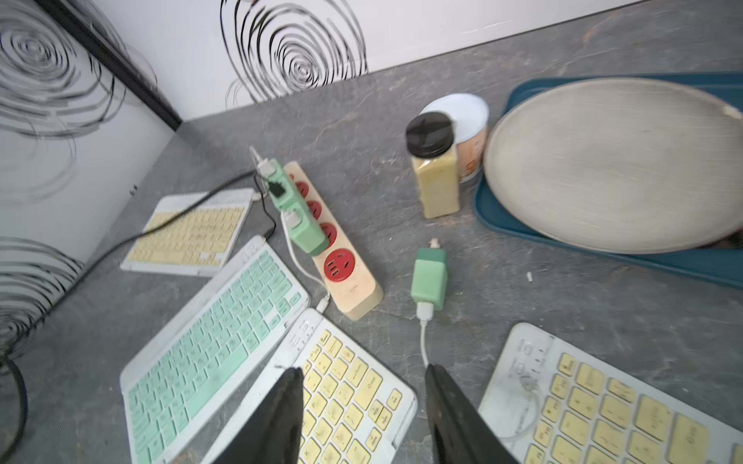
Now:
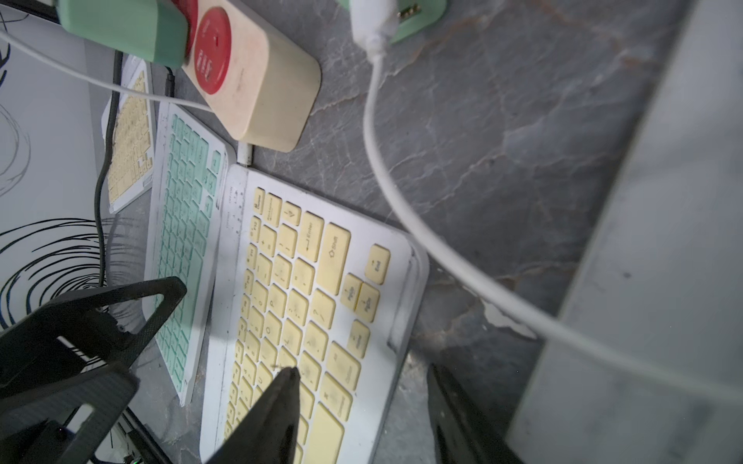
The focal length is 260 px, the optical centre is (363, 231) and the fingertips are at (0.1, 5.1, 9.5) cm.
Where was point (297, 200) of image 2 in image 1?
[353, 348]
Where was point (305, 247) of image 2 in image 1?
[352, 376]
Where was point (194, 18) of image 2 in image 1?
[331, 241]
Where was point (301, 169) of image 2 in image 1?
[358, 332]
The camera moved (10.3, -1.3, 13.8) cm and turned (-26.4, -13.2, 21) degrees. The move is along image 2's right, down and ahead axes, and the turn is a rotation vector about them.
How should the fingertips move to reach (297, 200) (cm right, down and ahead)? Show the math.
In image 1: (353, 348)
Lens distortion: small
Without the rotation = (353, 348) rotated by (26.4, 13.2, -21) degrees = (431, 210)
Disparity in x = 431 - 297 = 134 px
Pixels from centre = 431 - 363 = 68 px
Depth = (focal length * move right - pixels from centre * move ahead) / disparity = (260 * 10.3 - 68 * 13.8) / 134 = (2678 - 938.4) / 134 = 1739.6 / 134 = 13.0 cm
Right of the camera: about -3.3 cm
Down from the camera: about -1.4 cm
From the fingertips = (right, down, depth) - fingertips = (-3.3, -1.4, 13.0) - (0.1, 5.1, 9.5) = (-3.4, -6.5, 3.5) cm
Would closing now pinch that exact spot? no
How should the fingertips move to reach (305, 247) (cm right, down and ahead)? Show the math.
In image 1: (352, 376)
Lens distortion: small
Without the rotation = (352, 376) rotated by (26.4, 13.2, -21) degrees = (437, 232)
Disparity in x = 437 - 305 = 132 px
Pixels from centre = 437 - 363 = 74 px
Depth = (focal length * move right - pixels from centre * move ahead) / disparity = (260 * 10.3 - 74 * 13.8) / 132 = (2678 - 1021.2) / 132 = 1656.8 / 132 = 12.6 cm
Right of the camera = (x - centre x) * depth / focal length = (305 - 363) * 12.6 / 260 = -2.8 cm
Down from the camera = (y - centre y) * depth / focal length = (247 - 231) * 12.6 / 260 = 0.8 cm
From the fingertips = (right, down, depth) - fingertips = (-2.8, 0.8, 12.6) - (0.1, 5.1, 9.5) = (-2.9, -4.3, 3.1) cm
Would closing now pinch that exact spot? no
